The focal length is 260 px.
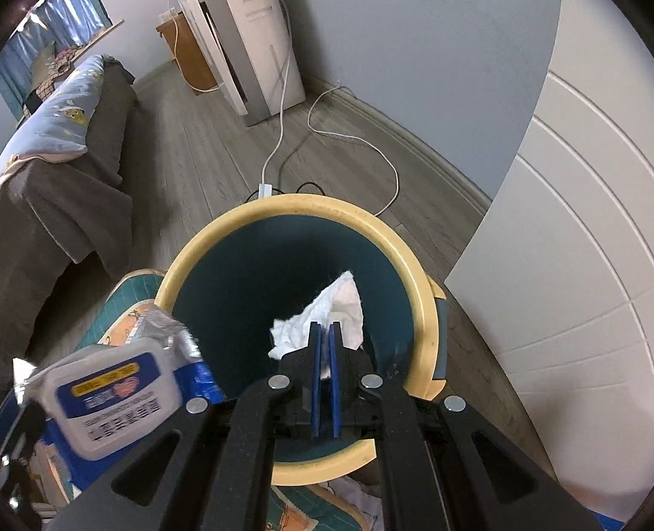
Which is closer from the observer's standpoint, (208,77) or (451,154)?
(451,154)

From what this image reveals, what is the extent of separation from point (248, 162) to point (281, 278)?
1.640 ft

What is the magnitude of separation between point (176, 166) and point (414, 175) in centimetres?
77.7

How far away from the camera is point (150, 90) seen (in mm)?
1443

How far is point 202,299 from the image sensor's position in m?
0.262

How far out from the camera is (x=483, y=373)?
373 mm

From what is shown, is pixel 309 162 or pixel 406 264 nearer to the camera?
pixel 406 264

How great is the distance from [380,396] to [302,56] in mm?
999

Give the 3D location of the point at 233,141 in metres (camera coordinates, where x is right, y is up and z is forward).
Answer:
(-0.306, 0.410, 0.755)

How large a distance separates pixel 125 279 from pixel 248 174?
0.466m

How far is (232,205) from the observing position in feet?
2.051

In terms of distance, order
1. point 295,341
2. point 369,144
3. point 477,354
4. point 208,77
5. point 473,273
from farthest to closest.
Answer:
1. point 208,77
2. point 369,144
3. point 477,354
4. point 473,273
5. point 295,341

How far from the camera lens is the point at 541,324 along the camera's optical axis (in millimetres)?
233

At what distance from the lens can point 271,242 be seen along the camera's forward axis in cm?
28.5

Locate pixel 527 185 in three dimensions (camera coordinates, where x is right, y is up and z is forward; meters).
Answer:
(0.181, 0.073, 0.176)

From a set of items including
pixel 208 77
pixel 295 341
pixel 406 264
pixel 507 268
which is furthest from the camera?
pixel 208 77

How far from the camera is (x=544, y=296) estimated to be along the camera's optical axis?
0.697 ft

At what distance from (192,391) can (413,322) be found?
0.558 ft

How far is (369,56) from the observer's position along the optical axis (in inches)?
17.89

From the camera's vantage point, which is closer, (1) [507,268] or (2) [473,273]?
(1) [507,268]

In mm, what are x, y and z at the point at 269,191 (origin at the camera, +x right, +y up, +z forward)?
(-121, 156, 528)

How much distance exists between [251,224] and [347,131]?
547 millimetres

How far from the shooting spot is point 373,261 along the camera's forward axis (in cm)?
24.6
